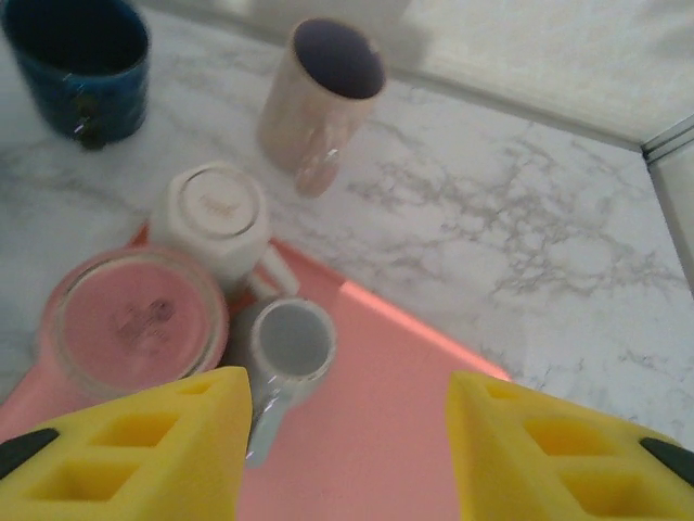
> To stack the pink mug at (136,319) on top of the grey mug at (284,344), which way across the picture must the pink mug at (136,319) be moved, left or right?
Right
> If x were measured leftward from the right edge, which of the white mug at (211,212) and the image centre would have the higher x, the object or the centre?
The object
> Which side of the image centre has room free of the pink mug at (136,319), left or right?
Right
